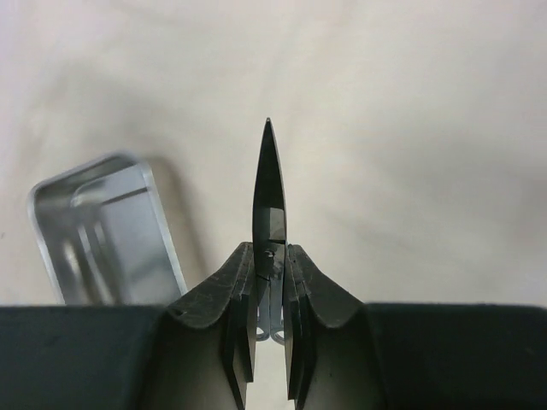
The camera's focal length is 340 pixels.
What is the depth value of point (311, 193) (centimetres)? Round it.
Approximately 27cm.
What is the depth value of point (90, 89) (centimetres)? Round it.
Approximately 32cm.
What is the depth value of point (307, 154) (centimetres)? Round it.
Approximately 26cm.
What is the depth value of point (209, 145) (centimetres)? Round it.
Approximately 29cm.
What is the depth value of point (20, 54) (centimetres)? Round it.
Approximately 34cm.
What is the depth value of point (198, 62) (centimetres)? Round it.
Approximately 28cm.
